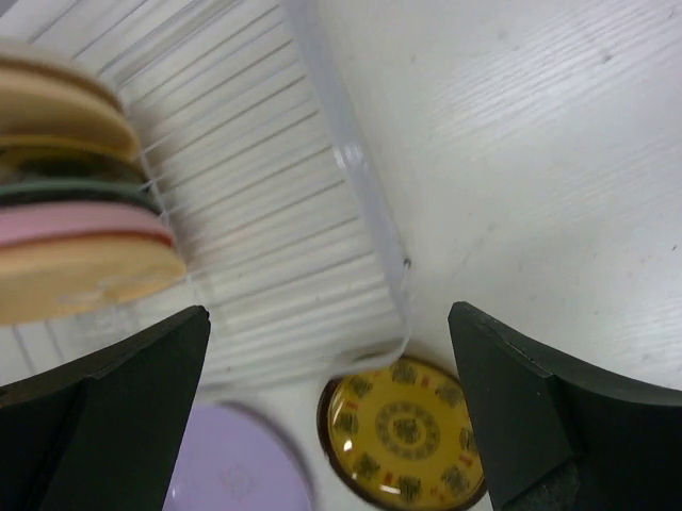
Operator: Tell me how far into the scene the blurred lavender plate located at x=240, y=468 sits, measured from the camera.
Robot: Approximately 42.0 cm
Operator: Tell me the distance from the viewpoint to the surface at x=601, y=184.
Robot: Approximately 27.3 cm
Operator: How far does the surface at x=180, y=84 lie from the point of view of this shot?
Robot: Approximately 36.7 cm
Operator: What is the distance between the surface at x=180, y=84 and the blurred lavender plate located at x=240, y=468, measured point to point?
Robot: Approximately 37.1 cm
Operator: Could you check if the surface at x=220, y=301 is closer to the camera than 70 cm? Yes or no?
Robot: Yes
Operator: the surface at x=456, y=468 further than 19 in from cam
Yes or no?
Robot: No
